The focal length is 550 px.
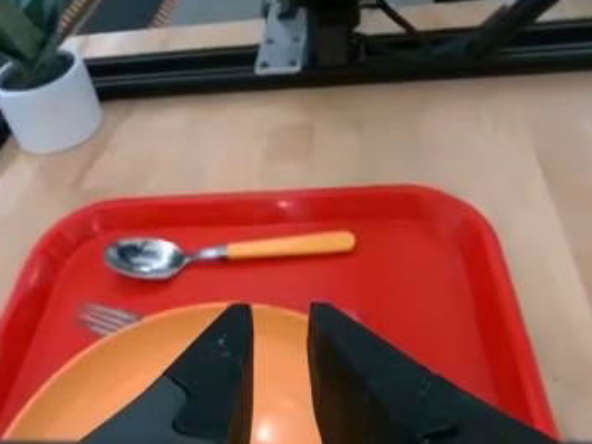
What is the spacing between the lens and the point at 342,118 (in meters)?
0.55

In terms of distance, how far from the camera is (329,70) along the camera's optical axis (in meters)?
0.59

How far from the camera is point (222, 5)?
270.3cm

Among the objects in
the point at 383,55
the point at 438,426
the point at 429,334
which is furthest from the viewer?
the point at 383,55

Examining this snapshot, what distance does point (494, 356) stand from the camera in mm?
348

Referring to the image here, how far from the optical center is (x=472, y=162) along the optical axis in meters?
0.49

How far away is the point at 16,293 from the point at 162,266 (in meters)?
0.11

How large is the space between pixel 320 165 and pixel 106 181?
205 mm

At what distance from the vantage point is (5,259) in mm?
452

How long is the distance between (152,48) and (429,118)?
0.37 meters

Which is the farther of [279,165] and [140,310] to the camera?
[279,165]

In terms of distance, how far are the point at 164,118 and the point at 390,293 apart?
0.33 meters

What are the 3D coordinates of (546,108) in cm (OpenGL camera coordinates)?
(22.6, 10.4, -53.4)

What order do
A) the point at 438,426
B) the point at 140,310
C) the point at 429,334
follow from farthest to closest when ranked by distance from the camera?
the point at 140,310 > the point at 429,334 > the point at 438,426

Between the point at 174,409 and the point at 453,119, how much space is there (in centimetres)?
51.2

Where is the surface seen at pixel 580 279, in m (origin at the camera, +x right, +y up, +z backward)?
(0.189, -0.039, -0.390)

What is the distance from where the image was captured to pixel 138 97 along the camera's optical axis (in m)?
0.62

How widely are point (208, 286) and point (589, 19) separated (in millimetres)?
480

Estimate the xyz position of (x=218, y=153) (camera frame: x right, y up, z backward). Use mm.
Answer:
(-76, 66, -531)

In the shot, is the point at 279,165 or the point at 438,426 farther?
the point at 279,165

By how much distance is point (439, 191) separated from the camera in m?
0.43

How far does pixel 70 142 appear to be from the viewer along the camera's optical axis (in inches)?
22.06

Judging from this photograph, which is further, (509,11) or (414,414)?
(509,11)
